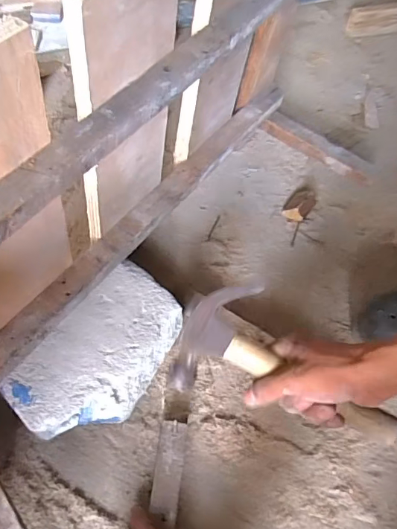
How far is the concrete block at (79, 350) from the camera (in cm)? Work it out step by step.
Opposite edges: (29, 431), (169, 291)
Real size ≈ 21.8 cm
Apparent size = √((169 - 29)² + (431 - 291)²) = 198 px
Focal length ≈ 440 px
Depth = focal length × real size / apparent size = 440 × 21.8 / 198 = 48.4 cm
